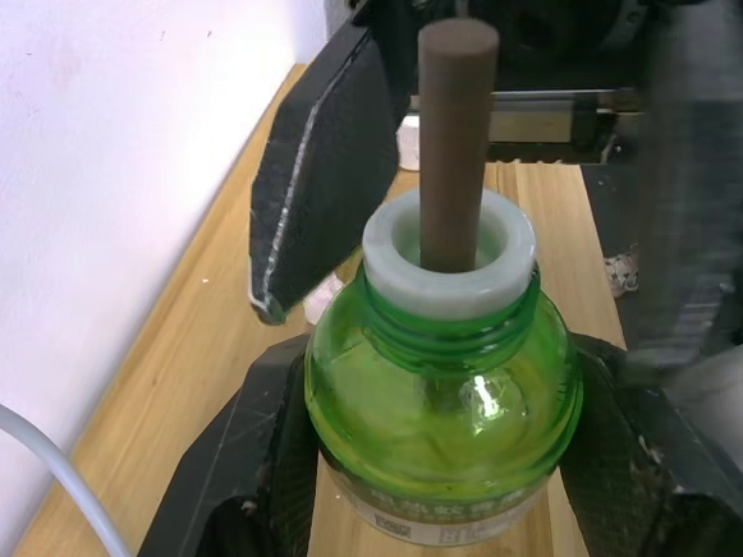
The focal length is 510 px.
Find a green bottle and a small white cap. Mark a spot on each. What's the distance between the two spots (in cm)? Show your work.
Green bottle: pixel (445, 386), depth ≈ 6.4 cm
Small white cap: pixel (448, 297), depth ≈ 5.6 cm
Difference across the image ≈ 1.1 cm
Depth difference = 6.4 − 5.6 = 0.8 cm
Distance = √(difference across the image² + depth difference²) = √(1.1² + 0.8²) = 1.4 cm
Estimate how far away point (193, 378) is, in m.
0.289
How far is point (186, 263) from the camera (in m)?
0.353
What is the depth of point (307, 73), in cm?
8.0
